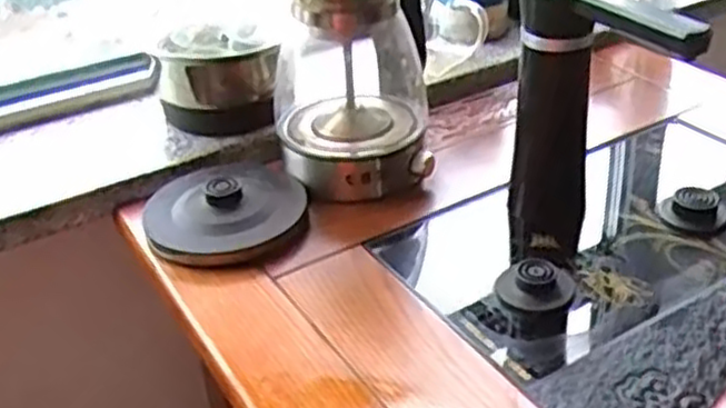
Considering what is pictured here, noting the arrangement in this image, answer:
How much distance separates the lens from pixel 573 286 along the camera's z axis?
0.594 metres

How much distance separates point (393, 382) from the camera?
0.537 m

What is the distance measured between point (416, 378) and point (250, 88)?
0.352m

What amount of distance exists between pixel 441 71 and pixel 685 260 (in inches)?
13.63

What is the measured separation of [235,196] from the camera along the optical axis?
683 millimetres

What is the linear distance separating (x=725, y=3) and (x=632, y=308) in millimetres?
757

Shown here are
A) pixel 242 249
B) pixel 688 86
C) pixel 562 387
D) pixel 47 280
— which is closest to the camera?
pixel 562 387

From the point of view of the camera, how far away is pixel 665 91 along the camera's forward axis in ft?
4.267

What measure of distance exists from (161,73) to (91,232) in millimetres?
161

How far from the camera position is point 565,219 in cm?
68.5

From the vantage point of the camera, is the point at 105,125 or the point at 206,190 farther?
the point at 105,125

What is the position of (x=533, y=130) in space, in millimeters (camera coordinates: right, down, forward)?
(136, -59, 653)

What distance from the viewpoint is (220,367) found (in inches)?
21.61

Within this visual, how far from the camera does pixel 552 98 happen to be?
63.5 centimetres

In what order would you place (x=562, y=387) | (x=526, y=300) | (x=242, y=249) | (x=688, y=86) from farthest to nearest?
(x=688, y=86)
(x=242, y=249)
(x=526, y=300)
(x=562, y=387)

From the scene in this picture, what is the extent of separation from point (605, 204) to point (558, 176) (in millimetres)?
822

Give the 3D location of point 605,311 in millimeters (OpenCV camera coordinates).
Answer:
(172, 76, 583)

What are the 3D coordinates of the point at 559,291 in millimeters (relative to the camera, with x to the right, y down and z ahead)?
(141, 63, 589)

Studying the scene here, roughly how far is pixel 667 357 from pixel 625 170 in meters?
0.924

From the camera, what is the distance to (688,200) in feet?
2.177

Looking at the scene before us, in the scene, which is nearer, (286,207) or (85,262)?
(286,207)

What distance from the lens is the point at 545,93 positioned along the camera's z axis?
63.3cm
